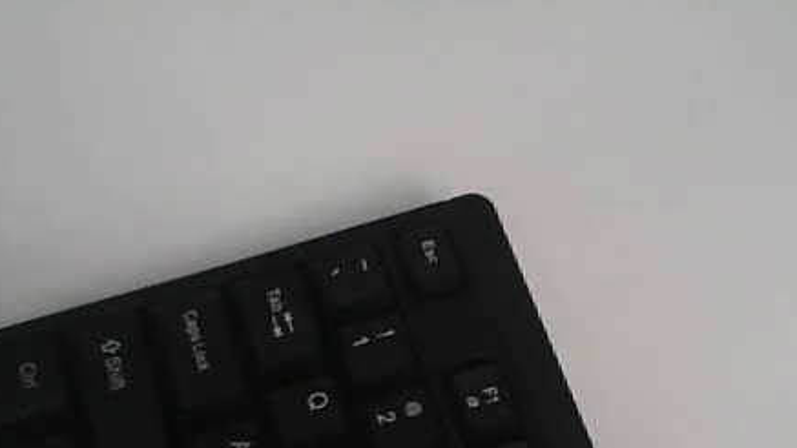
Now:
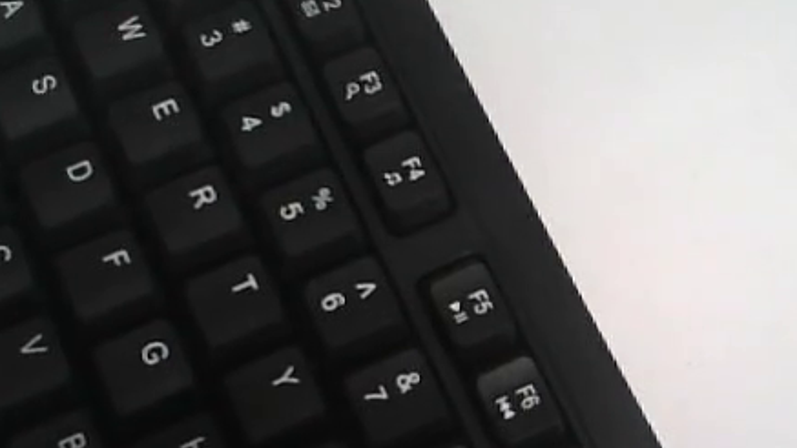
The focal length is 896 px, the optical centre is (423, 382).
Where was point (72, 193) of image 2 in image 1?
out of view
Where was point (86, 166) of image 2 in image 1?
out of view
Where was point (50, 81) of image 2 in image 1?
out of view
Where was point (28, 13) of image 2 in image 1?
out of view
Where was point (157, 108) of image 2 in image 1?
out of view
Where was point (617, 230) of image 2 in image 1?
out of view
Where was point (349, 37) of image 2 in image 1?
out of view
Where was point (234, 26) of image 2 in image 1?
out of view
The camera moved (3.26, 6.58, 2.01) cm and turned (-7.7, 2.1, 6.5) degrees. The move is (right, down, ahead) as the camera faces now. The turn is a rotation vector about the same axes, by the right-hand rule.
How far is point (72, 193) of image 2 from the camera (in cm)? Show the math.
Match in image 1: out of view, so can't triangulate
Depth ~ 16.7 cm
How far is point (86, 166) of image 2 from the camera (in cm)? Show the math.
Match in image 1: out of view, so can't triangulate
Depth ~ 16.9 cm
